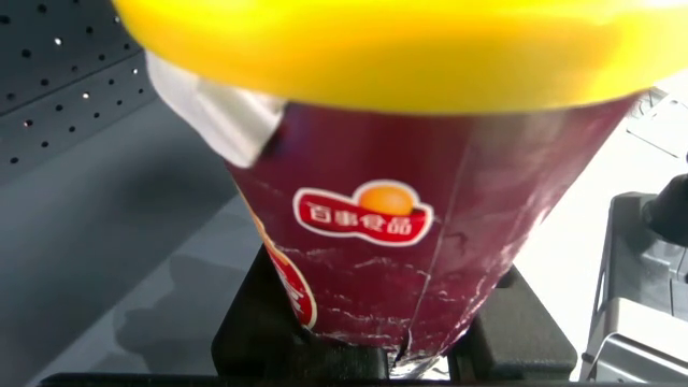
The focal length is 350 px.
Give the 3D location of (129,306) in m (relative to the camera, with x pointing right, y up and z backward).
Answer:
(-0.138, -0.071, -0.228)

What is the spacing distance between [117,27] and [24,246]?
0.581 feet

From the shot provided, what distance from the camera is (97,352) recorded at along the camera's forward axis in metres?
0.21

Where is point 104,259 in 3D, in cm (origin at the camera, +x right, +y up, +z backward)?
(-16.4, -4.3, -24.3)

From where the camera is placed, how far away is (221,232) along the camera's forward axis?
0.915 ft

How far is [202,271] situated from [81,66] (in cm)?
18.0

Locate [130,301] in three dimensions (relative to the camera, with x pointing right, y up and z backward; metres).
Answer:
(-0.139, -0.068, -0.230)

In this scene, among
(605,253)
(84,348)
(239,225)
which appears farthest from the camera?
(605,253)

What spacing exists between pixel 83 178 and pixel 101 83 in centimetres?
7.9

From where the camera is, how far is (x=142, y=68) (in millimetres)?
319

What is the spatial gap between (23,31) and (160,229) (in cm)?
15.0

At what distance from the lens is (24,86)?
23.9cm

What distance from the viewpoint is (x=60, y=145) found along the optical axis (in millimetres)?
281

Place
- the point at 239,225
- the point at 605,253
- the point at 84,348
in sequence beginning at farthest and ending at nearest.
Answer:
the point at 605,253, the point at 239,225, the point at 84,348

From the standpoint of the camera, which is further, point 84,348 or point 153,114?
point 153,114

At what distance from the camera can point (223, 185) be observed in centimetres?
30.8

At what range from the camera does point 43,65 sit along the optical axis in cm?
24.4

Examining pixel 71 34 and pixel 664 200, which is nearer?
pixel 71 34

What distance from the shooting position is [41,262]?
231 mm

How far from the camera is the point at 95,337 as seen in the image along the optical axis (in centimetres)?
21.3

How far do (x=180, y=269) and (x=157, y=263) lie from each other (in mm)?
16

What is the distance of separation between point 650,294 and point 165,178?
0.56 metres
